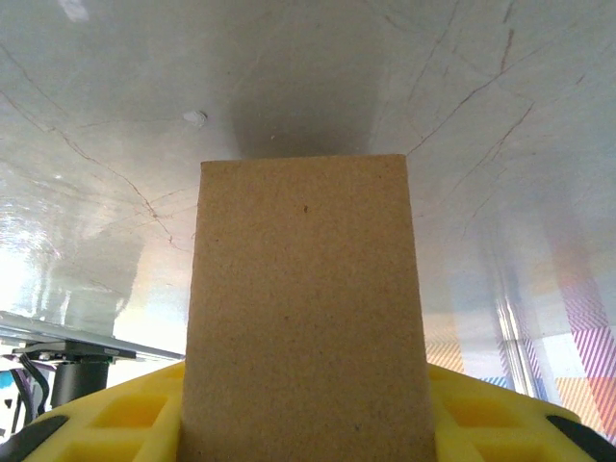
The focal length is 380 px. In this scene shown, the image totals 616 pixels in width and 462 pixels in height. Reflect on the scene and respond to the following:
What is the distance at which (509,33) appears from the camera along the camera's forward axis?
0.06 meters

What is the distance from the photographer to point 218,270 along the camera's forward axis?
7.0 cm

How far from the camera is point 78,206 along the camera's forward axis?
0.11 meters

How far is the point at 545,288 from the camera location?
274 mm

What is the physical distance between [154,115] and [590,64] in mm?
85

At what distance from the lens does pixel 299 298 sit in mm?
68

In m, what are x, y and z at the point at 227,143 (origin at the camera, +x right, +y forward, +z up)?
(-0.017, 0.088, 0.021)

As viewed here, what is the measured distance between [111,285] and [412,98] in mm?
186

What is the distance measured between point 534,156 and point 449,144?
27mm

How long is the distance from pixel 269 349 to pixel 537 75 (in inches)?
2.86

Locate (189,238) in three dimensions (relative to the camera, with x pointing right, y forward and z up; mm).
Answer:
(-43, 144, -2)

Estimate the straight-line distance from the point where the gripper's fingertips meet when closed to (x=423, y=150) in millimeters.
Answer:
63

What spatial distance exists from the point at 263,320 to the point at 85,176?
0.07 metres

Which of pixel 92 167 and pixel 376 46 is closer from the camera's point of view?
pixel 376 46

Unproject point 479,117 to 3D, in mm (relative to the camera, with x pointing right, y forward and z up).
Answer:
(40, 84, 26)

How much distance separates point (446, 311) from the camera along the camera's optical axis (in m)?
0.36

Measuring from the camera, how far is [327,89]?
7.3 centimetres

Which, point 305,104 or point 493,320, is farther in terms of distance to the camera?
point 493,320

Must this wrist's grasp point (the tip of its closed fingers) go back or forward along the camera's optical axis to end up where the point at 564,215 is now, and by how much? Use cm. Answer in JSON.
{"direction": "forward", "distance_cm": 4.9}

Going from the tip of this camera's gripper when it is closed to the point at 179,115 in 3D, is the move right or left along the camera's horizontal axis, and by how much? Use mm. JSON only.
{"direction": "left", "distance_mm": 26}

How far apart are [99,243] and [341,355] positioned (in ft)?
0.39

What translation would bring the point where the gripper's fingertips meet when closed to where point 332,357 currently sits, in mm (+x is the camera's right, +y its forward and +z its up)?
(4, -28, 14)

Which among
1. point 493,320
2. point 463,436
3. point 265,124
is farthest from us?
point 493,320

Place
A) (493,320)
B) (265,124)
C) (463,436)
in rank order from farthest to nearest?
1. (493,320)
2. (265,124)
3. (463,436)

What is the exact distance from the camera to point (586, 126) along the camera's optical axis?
0.09m

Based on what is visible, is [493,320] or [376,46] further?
[493,320]

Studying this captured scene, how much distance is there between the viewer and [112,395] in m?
0.07
